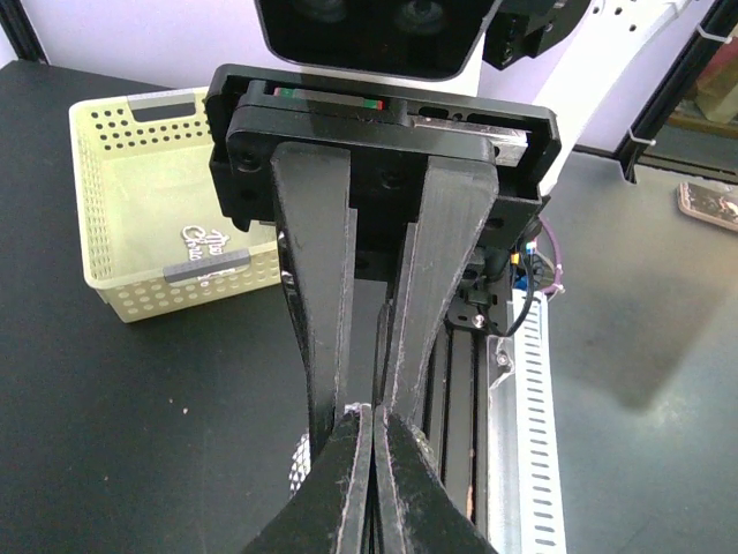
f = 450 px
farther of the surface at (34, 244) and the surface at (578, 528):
the surface at (34, 244)
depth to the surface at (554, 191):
0.69 m
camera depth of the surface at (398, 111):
0.12 m
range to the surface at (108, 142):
0.58 m
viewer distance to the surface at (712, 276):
0.62 m
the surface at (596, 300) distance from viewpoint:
0.57 m
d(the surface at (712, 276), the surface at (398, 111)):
0.69 m
